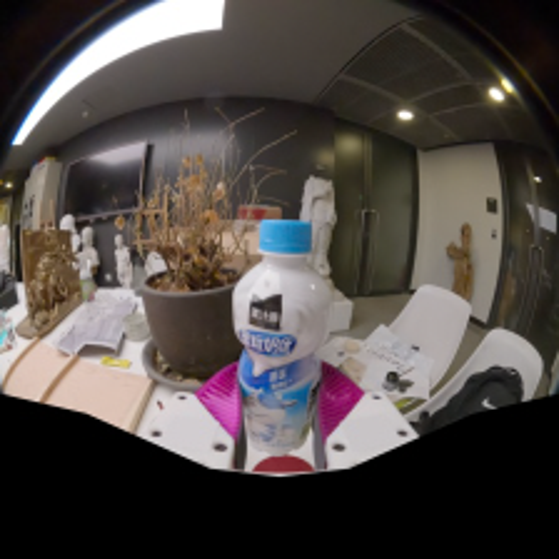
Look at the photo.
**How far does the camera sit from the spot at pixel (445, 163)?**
231 cm

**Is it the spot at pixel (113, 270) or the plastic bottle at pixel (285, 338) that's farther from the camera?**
the spot at pixel (113, 270)

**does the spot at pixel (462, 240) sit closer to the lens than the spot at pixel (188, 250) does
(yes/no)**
no

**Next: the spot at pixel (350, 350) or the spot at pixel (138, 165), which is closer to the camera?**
the spot at pixel (350, 350)

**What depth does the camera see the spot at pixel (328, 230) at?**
216 cm

